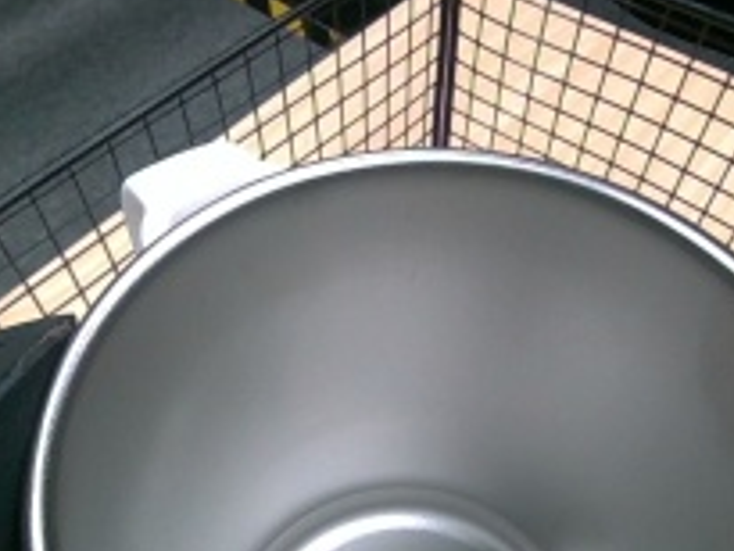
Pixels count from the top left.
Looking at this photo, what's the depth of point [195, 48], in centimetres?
154.9cm
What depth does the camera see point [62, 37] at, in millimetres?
1581mm
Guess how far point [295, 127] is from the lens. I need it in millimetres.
459mm
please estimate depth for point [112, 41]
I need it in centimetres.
157.1cm
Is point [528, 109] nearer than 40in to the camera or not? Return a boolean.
true
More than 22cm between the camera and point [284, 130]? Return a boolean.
true
